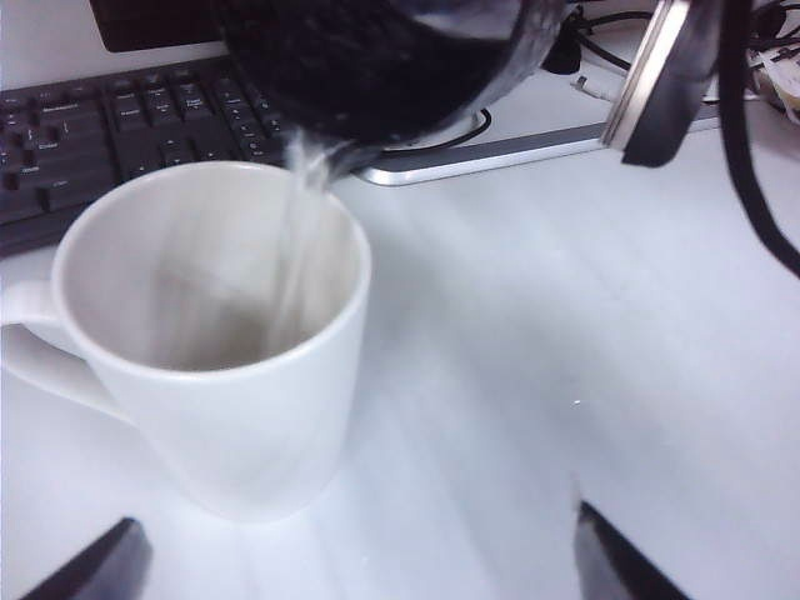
1. For a straight-on approach to the keyboard at column 75, row 139, what lateral and vertical repositioning does the gripper need first (mm)?
Left by 182mm and up by 3mm.
2. how far r the fingers from the white cup at column 226, row 376
Report lengths in mm.
Roughly 57mm.
3. Along the approach vector, what's the offset from the TCP to the keyboard at column 75, row 139 (mm)?
Roughly 260mm.
